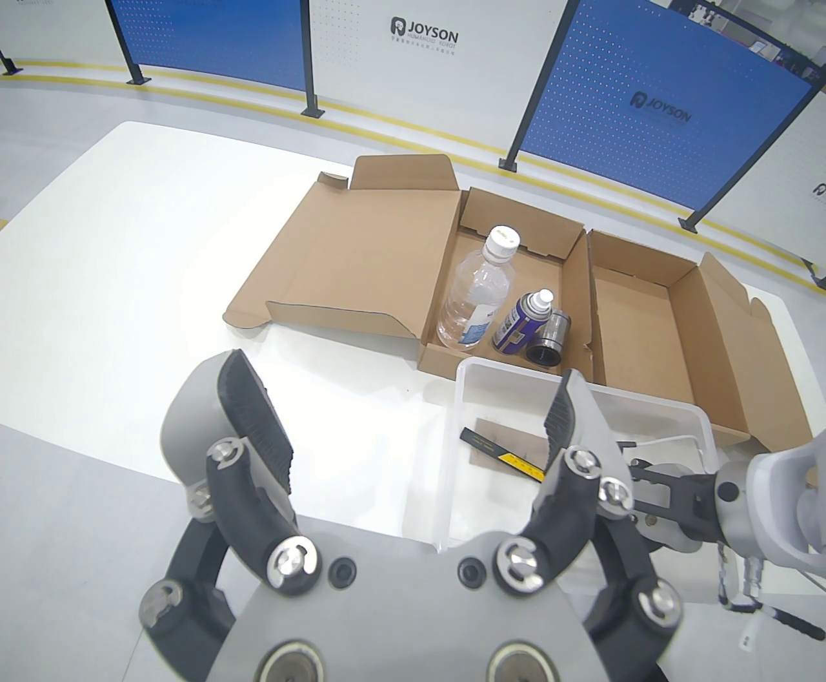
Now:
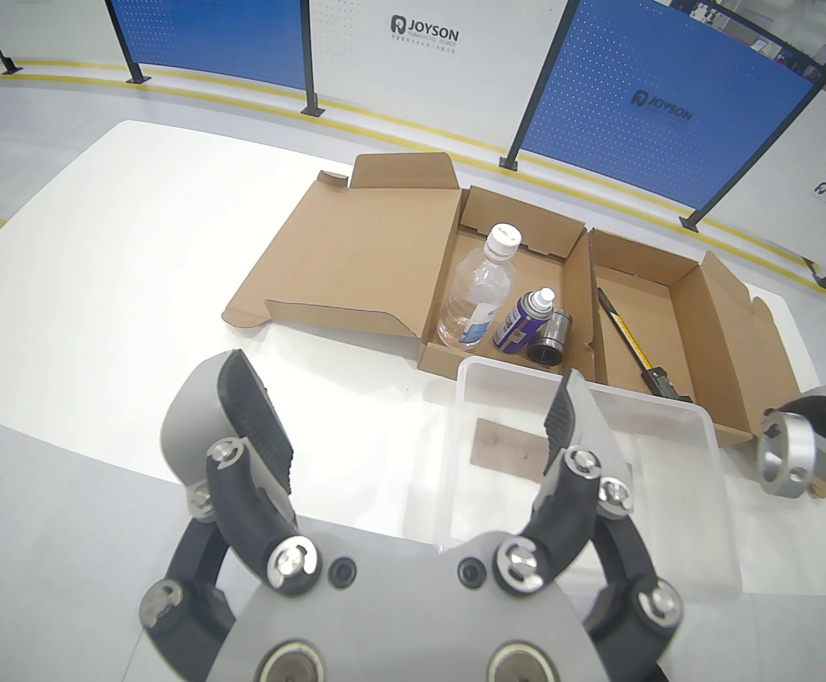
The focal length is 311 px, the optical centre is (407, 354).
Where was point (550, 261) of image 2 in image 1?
[549, 262]
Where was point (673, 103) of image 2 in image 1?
[672, 104]
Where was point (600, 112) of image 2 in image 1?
[599, 114]
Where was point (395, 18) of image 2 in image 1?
[394, 20]
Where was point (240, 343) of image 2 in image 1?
[240, 343]
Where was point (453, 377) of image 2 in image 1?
[452, 378]
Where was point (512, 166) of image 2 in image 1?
[512, 168]
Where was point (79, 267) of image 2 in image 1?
[80, 267]
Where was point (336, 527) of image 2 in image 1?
[336, 527]
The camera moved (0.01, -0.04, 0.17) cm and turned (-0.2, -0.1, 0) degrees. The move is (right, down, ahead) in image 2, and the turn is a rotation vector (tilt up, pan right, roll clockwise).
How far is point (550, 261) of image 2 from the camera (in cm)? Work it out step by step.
Same point in image 1: (549, 262)
Lens distortion: small
Without the rotation = (549, 262) rotated by (0.2, 0.1, 0) degrees = (550, 261)
Shift in x = 550 - 550 = 0 px, too small to triangulate
Depth by eye ~ 54.9 cm
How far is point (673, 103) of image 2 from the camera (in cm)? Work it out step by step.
Same point in image 1: (672, 104)
Lens distortion: too large to triangulate
Depth by eye ~ 166.0 cm
